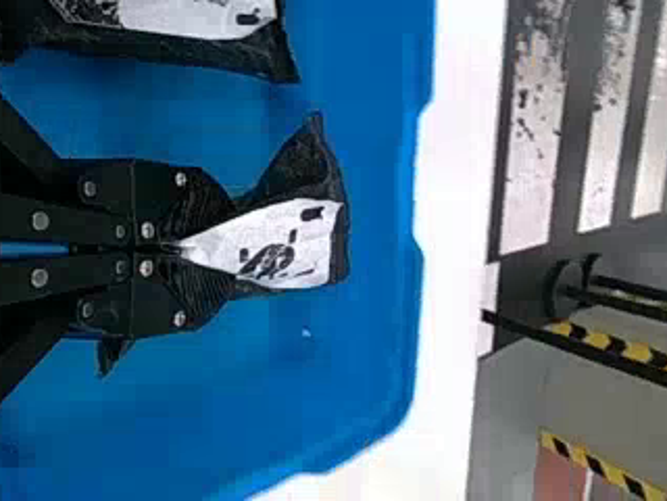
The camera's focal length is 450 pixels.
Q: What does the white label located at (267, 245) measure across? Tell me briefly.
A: In reality, the white label located at (267, 245) is 30mm wide.
